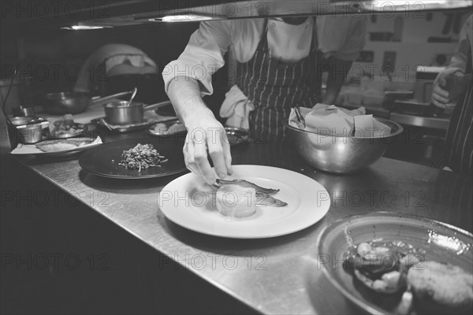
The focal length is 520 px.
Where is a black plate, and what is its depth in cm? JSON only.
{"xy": [115, 150], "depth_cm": 141.2}
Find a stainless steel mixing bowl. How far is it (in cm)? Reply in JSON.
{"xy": [341, 148], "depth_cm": 118.4}
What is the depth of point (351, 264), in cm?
86.5
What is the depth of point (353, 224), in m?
0.933
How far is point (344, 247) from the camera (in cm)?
90.4
